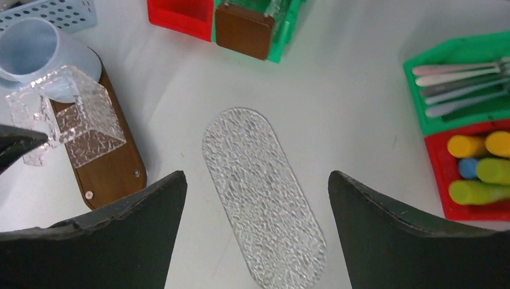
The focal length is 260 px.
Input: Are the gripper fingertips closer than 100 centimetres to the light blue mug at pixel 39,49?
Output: Yes.
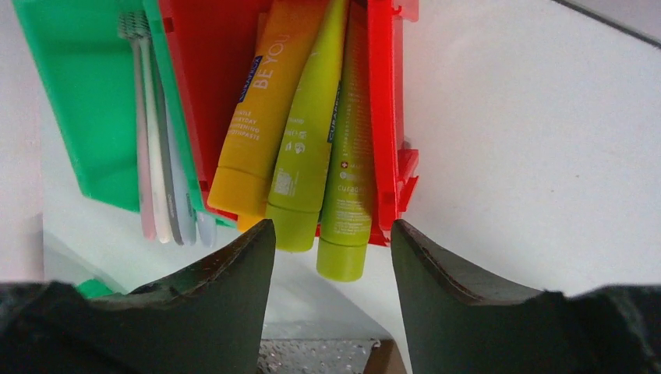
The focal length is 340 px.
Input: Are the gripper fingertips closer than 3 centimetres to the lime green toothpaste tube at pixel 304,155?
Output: No.
